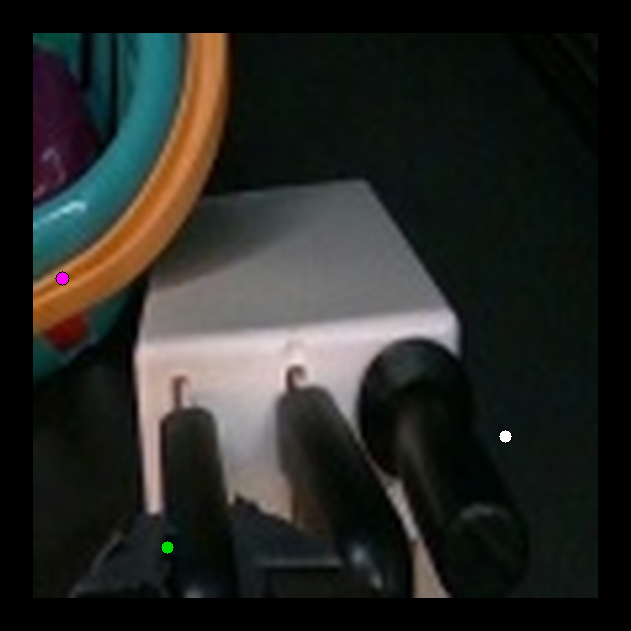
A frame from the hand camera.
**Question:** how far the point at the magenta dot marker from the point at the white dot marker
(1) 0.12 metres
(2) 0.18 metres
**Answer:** (2)

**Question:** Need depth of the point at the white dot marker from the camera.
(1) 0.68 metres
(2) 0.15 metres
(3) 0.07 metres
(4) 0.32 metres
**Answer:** (4)

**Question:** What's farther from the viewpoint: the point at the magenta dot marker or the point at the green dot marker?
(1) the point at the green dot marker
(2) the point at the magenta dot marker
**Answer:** (2)

